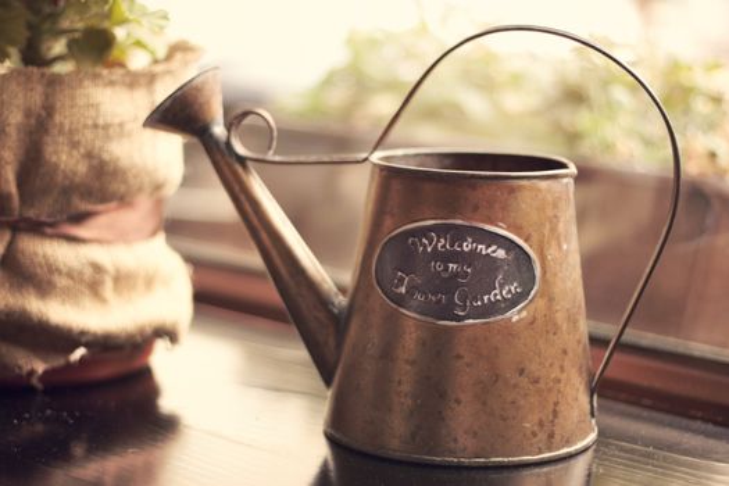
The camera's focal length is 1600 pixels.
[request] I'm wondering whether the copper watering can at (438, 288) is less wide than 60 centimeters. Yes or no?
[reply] Yes
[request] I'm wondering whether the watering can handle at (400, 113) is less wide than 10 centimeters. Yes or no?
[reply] No
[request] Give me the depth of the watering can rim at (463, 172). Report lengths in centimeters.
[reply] 77.0 centimeters
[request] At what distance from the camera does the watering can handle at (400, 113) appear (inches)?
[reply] 32.4 inches
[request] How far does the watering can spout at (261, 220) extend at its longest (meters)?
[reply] 0.169 meters
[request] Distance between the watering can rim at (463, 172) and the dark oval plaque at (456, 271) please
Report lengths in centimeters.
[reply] 4.8 centimeters
